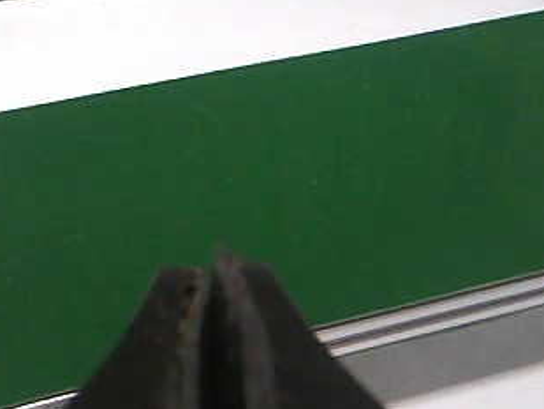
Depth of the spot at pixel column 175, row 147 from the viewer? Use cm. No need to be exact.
Close to 38 centimeters.

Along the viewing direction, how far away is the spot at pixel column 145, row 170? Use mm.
Roughly 373 millimeters from the viewpoint.

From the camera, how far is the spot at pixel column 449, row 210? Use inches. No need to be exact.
It's 14 inches away.

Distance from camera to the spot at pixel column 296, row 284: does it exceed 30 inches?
No

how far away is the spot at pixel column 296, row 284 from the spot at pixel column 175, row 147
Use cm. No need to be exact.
It's about 9 centimeters.

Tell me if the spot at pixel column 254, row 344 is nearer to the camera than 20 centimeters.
Yes

